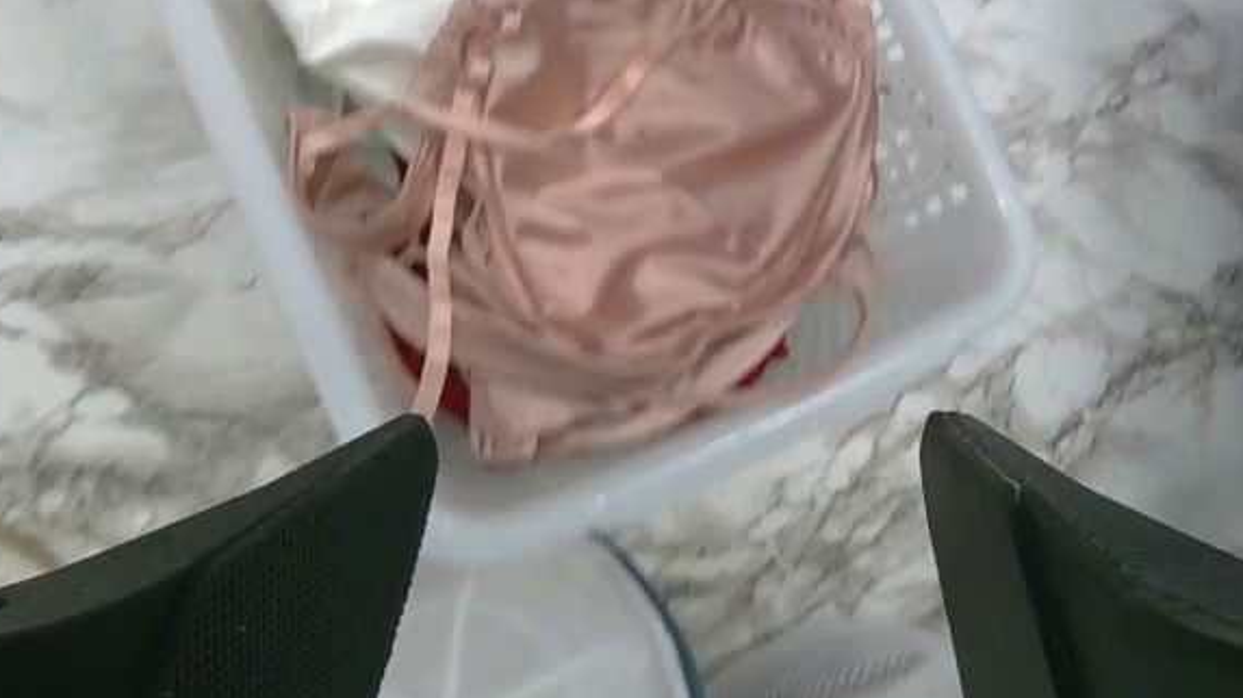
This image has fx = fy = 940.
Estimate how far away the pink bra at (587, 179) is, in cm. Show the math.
True size ≈ 17.1 cm
Opposite edges: (346, 246), (877, 100)
Size in the image = sqrt((877 - 346)^2 + (246 - 100)^2) = 551 px
Depth = focal length * true size / size in the image = 940 * 17.1 / 551 = 29.2 cm
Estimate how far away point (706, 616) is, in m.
0.394
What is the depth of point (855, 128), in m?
0.296
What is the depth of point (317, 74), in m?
0.308
